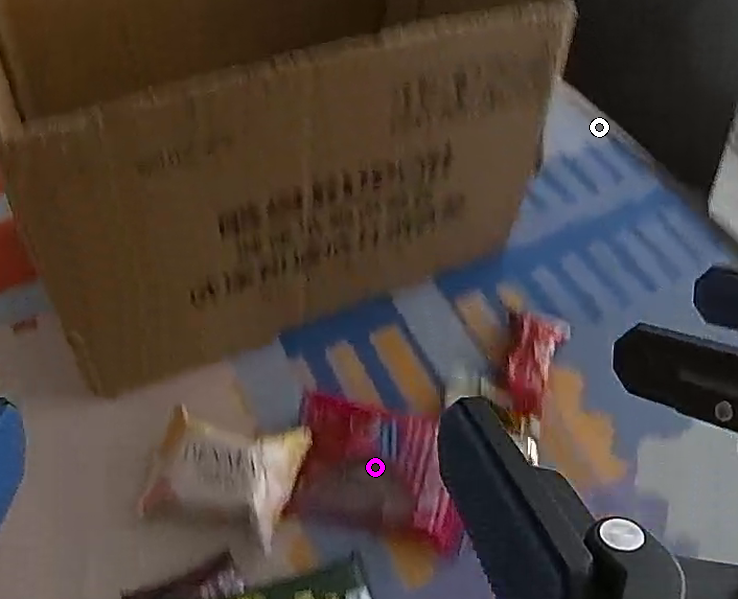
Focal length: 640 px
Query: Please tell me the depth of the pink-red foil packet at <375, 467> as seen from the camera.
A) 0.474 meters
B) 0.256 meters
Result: B) 0.256 meters
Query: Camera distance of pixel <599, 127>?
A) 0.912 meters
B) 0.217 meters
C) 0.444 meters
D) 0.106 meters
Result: C) 0.444 meters
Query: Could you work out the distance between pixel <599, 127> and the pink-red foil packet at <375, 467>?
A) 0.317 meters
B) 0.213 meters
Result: A) 0.317 meters
